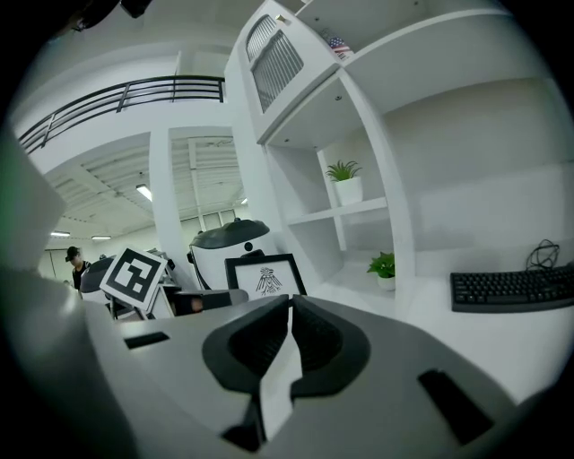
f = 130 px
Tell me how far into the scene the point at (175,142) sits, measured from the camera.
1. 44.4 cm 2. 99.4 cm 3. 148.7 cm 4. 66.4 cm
3
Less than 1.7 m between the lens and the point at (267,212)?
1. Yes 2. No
1
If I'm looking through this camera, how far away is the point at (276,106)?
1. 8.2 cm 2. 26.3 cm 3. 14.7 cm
2
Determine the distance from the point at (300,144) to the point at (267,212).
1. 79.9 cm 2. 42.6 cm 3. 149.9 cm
1
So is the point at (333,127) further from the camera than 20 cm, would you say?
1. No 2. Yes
2
